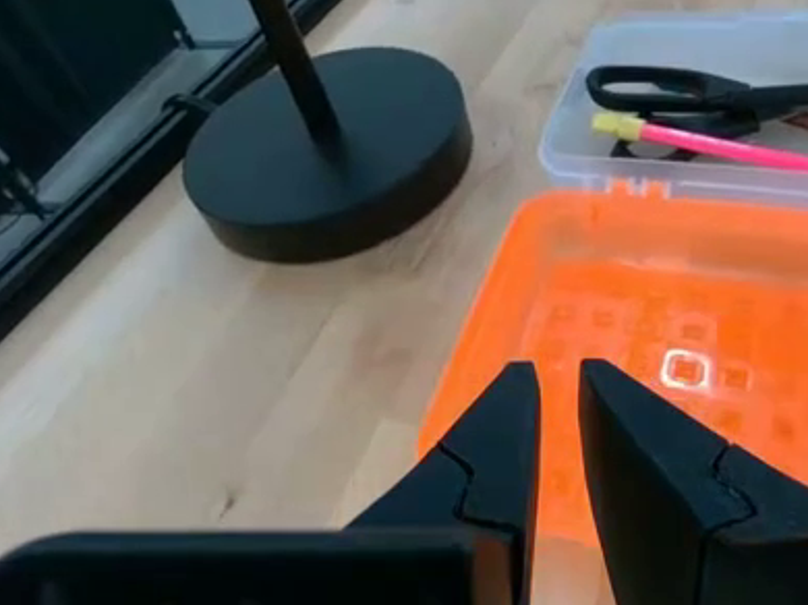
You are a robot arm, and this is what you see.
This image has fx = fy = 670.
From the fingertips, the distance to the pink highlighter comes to twenty-four centimetres.
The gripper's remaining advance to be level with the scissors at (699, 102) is twenty-three centimetres.
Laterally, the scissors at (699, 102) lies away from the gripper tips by nine centimetres to the right.
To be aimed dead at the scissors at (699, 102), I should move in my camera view up.
